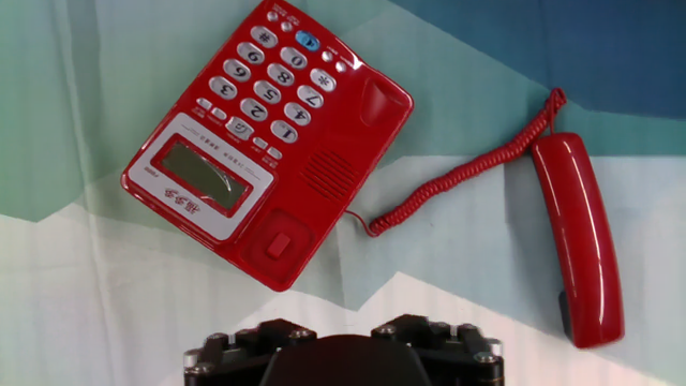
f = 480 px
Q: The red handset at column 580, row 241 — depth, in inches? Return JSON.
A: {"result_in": 16.3}
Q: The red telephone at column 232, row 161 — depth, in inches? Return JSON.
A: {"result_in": 14.9}
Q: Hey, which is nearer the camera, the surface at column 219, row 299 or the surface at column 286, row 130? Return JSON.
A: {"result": "surface at column 286, row 130"}
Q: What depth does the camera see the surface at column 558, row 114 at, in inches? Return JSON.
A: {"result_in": 17.1}
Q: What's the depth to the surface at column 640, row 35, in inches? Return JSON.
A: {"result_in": 16.8}
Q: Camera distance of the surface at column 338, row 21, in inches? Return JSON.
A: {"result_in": 16.4}
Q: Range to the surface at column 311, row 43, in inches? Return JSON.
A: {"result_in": 15.3}
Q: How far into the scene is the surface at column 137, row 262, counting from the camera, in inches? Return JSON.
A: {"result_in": 17.4}
